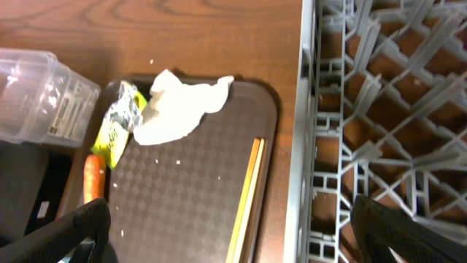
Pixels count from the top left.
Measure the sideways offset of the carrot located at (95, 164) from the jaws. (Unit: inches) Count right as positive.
-8

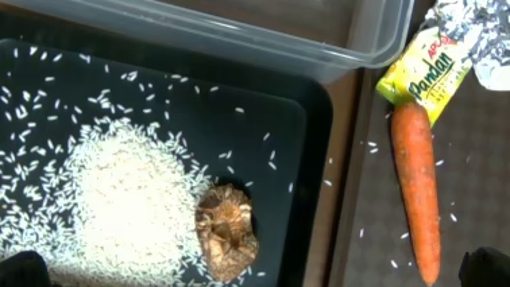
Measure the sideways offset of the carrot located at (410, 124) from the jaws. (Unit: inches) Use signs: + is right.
4

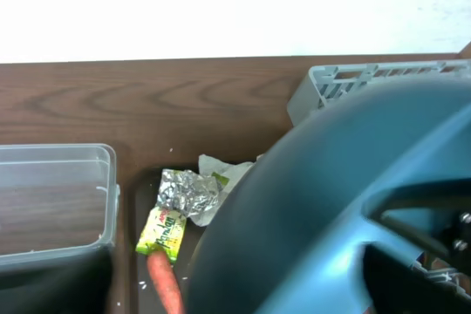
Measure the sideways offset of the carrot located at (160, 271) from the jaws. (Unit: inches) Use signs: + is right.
-4

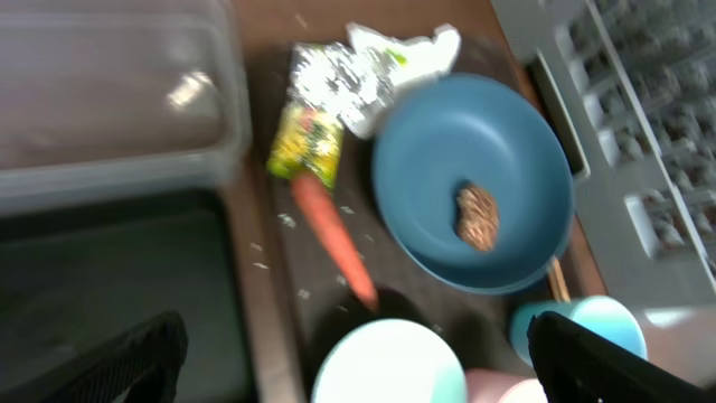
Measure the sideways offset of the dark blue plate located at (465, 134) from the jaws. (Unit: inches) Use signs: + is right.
4

